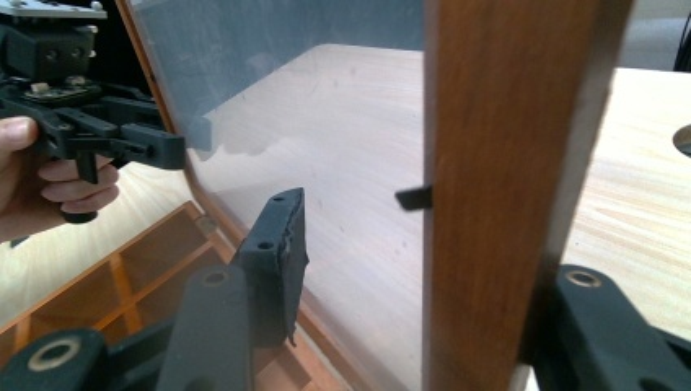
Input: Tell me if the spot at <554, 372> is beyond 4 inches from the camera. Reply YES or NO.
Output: NO
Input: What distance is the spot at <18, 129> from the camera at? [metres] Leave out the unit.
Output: 0.209
